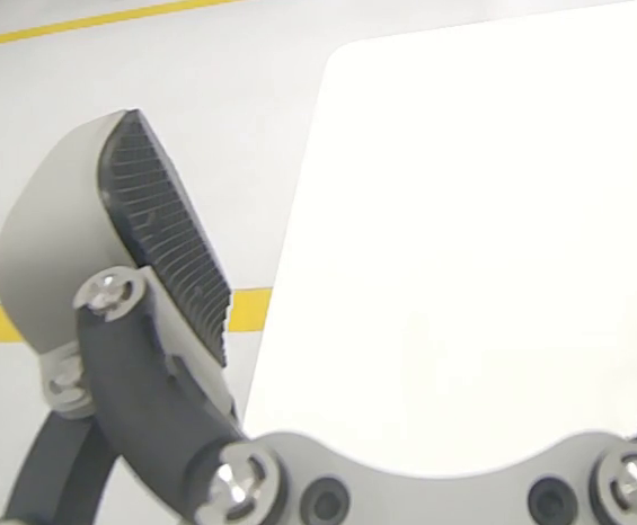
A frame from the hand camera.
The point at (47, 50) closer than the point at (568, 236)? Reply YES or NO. NO
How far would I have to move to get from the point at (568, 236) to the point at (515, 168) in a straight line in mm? 63
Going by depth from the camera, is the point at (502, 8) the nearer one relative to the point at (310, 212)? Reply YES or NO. NO
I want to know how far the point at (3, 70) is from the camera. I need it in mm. 2167
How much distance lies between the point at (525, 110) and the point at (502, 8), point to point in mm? 1359
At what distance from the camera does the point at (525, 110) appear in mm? 362
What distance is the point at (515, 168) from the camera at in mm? 340
